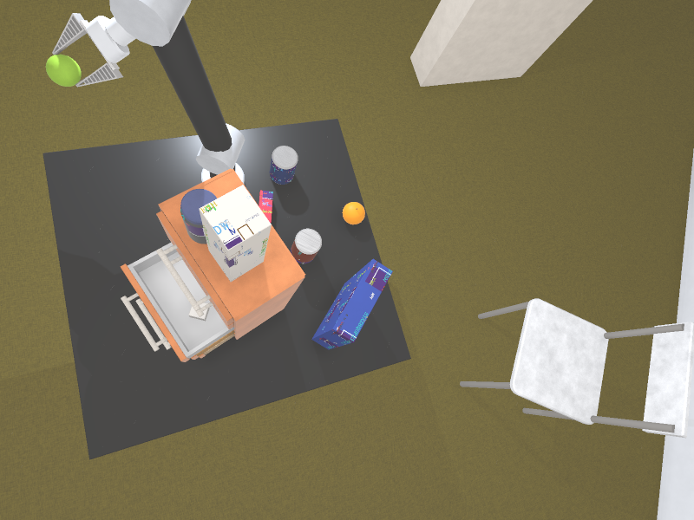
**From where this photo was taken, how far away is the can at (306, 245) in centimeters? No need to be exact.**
around 114 cm

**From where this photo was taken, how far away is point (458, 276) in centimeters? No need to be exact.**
around 234 cm

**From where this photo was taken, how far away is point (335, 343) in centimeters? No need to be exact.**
around 105 cm

